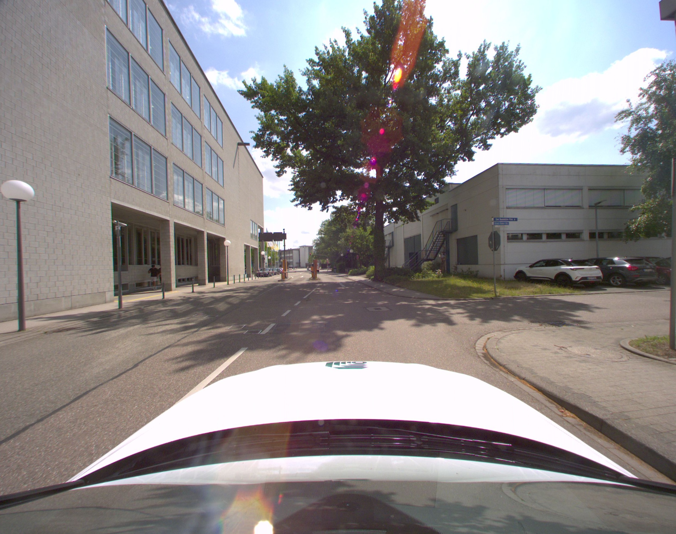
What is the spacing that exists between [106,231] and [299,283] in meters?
12.7

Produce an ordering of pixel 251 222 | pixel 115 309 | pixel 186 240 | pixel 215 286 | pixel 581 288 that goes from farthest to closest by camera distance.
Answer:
pixel 251 222, pixel 186 240, pixel 215 286, pixel 581 288, pixel 115 309

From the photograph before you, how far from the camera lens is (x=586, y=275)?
40.5ft

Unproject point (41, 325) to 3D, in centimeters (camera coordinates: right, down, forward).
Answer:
(-866, 171, 727)

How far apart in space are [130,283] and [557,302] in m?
23.0

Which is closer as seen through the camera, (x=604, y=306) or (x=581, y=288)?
(x=604, y=306)

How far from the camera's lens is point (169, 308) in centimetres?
997

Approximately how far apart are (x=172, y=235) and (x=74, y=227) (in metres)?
7.17

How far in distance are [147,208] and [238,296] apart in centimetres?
787

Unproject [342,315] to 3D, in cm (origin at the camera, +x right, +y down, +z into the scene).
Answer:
(-1, 147, 761)

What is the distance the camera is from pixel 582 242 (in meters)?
17.6

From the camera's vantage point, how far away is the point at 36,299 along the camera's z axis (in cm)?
874

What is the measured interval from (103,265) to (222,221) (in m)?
16.9

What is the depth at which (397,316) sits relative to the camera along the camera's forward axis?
7.29m

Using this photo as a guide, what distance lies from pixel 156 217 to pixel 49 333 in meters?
11.2

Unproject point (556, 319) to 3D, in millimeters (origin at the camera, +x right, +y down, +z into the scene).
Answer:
(5555, 1387, 6580)

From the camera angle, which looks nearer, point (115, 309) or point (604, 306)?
point (604, 306)

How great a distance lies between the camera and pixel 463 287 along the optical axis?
12877mm

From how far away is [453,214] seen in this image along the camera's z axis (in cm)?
2249

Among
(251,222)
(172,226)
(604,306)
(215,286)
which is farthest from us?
(251,222)

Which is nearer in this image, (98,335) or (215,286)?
(98,335)

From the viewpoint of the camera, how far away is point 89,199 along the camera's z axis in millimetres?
10915

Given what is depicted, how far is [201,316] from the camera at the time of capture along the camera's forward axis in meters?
8.12
